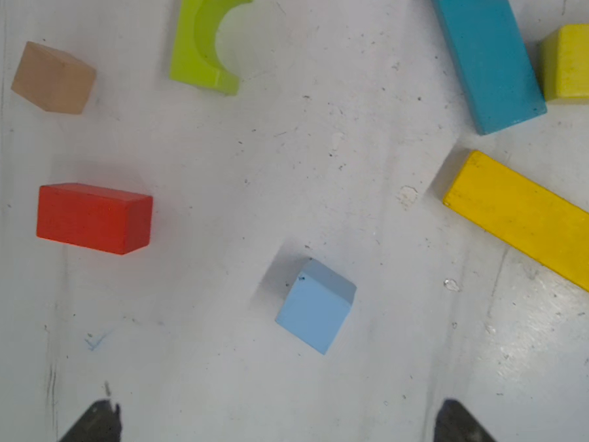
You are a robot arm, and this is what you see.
Question: If the camera turned away from the long yellow bar by mistake, from which edge of the view would the long yellow bar leave, left or right?
Options: right | left
Answer: right

Question: In a mirror-image copy of this photo, is the light blue cube near (317,306) to the right or left of the red block near (93,217)?
Options: left | right
Answer: left

Question: Scrolling through this picture from its upper end, which of the long yellow bar or the light blue cube near (317,306) do you come across first?
Options: the light blue cube | the long yellow bar
Answer: the long yellow bar

Question: Suppose the long yellow bar gets nudged to the left in the picture; would it end up more centred?
Options: yes | no
Answer: yes

Question: If the image were displayed upside down on a monitor, which of the long yellow bar or the light blue cube near (317,306) would a viewer see further down the screen?
Options: the light blue cube | the long yellow bar
Answer: the long yellow bar

